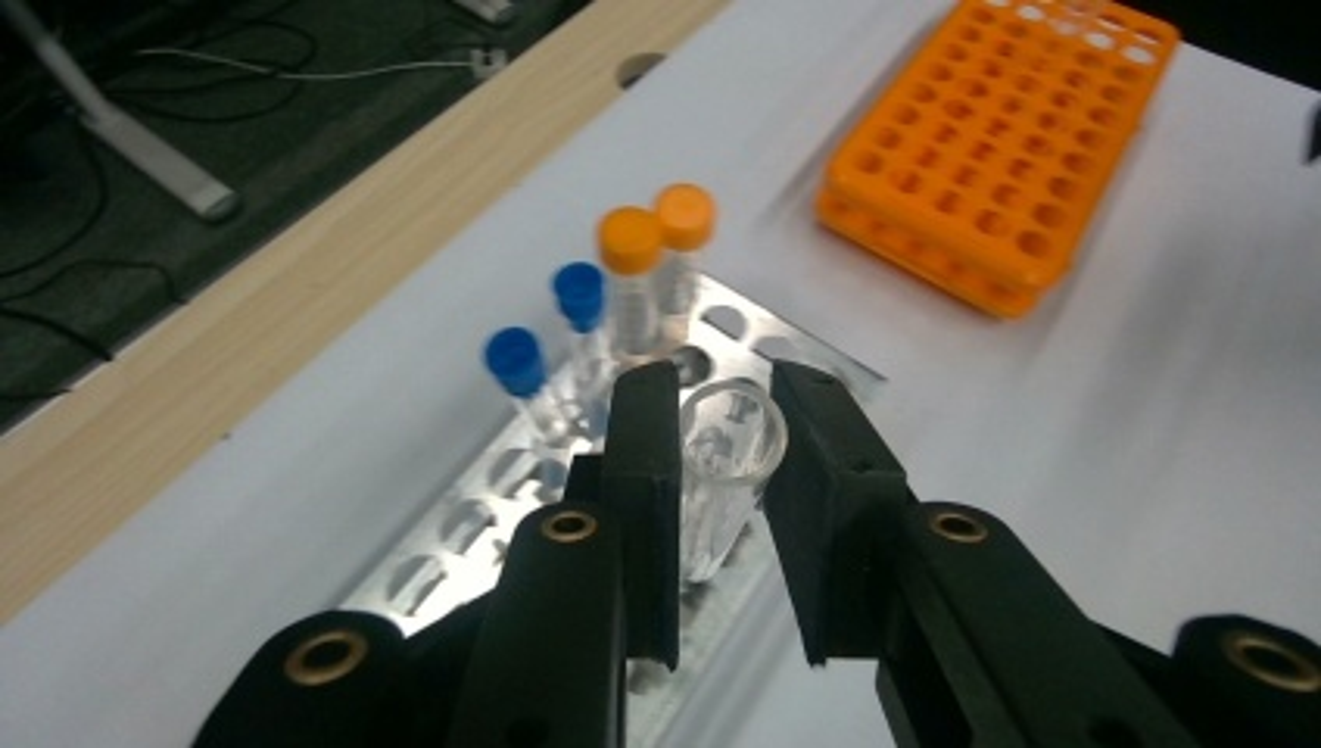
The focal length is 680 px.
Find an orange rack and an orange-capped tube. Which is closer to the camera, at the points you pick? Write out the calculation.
Orange rack: at (970, 169), depth ≈ 34.5 cm
Orange-capped tube: at (630, 244), depth ≈ 21.0 cm
Comparison: 21.0 < 34.5
Answer: orange-capped tube
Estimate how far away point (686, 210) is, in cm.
22.0
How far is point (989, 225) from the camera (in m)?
0.334
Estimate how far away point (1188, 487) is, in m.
0.316
